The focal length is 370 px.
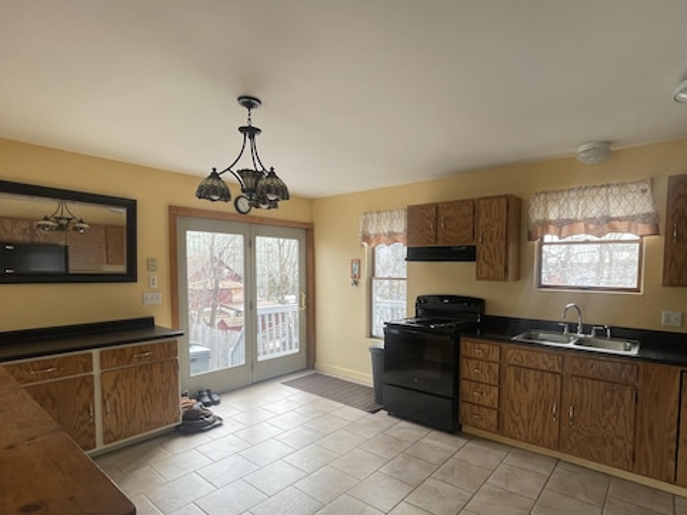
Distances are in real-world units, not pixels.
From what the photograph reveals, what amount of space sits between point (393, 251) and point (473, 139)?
74.3 inches

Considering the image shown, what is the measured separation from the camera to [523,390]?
2.76 metres

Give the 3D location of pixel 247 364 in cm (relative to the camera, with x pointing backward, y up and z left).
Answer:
(-448, -130, 112)

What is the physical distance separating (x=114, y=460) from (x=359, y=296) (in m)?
2.83

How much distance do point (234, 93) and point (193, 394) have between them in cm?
306

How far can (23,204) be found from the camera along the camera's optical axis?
3.13m

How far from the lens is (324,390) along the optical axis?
14.0ft

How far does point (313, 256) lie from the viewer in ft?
17.0

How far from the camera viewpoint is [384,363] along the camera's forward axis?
3598 millimetres

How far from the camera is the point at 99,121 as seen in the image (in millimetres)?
2689

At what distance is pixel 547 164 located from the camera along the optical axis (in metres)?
3.21

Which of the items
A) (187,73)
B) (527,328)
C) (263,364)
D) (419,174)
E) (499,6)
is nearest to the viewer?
(499,6)

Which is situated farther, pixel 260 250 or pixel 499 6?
pixel 260 250

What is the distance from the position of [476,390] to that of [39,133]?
12.6 feet

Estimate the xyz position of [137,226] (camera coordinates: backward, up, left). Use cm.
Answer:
(-370, 27, 189)

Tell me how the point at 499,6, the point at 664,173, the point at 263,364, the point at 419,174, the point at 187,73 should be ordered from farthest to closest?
the point at 263,364, the point at 419,174, the point at 664,173, the point at 187,73, the point at 499,6

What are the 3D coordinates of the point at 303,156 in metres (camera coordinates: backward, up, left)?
(-3.32, 0.84, 0.32)

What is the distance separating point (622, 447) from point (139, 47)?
3.59m

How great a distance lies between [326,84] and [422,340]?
7.45ft

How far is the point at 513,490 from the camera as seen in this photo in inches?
88.5

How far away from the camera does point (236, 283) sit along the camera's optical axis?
4408 millimetres

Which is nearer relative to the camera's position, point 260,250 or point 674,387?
point 674,387

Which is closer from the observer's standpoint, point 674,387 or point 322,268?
point 674,387
